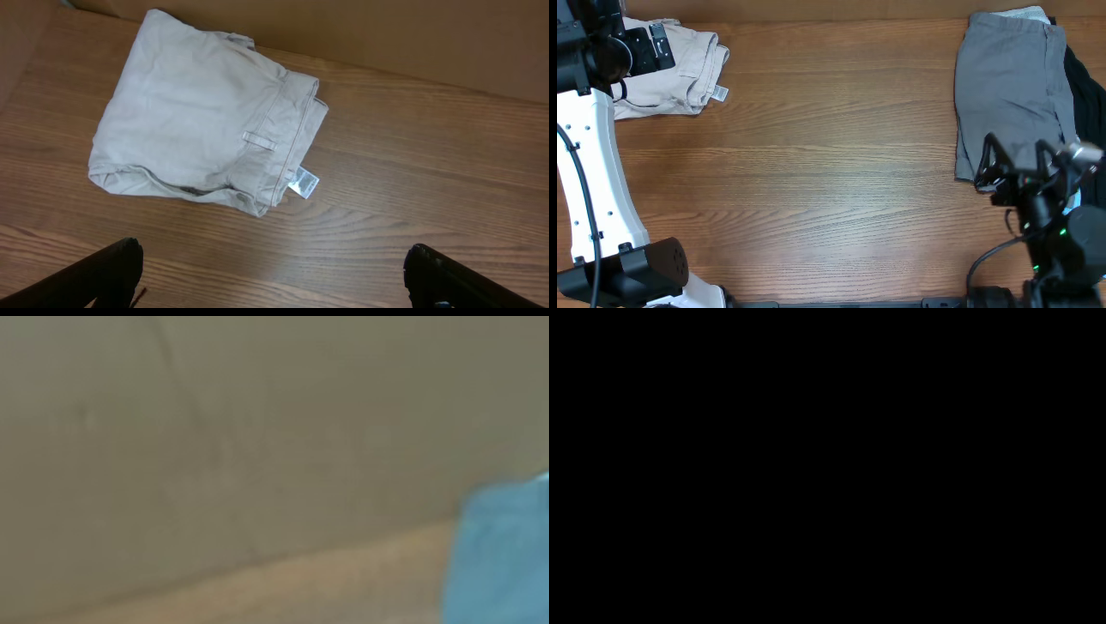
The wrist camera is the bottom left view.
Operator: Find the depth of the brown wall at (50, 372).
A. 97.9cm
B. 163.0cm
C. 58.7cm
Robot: C. 58.7cm
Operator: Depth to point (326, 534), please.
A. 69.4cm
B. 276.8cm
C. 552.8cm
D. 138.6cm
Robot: A. 69.4cm
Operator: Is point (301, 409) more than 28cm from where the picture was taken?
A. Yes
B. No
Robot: A. Yes
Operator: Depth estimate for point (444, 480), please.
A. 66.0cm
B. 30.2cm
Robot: A. 66.0cm
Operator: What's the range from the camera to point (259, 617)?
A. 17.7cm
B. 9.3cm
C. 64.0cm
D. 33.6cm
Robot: C. 64.0cm
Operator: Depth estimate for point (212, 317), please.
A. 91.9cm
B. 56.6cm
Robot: B. 56.6cm
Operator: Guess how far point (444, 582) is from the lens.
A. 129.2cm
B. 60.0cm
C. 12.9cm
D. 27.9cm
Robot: B. 60.0cm
